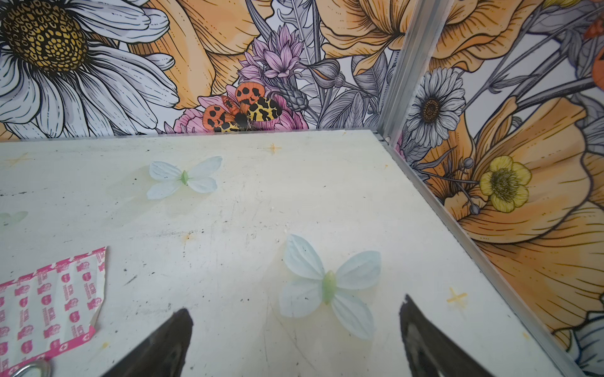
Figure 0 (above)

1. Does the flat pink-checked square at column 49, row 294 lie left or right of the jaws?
Left, that's it.
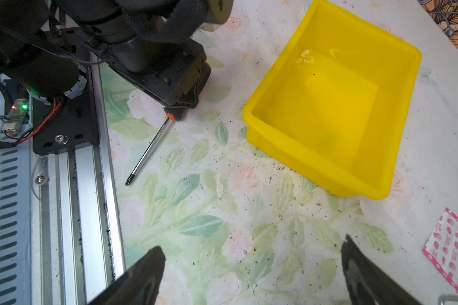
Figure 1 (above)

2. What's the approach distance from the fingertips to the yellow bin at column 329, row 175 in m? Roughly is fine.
Around 0.10 metres forward.
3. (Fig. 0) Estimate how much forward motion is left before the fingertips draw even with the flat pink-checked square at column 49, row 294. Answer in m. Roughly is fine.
0.07 metres more.
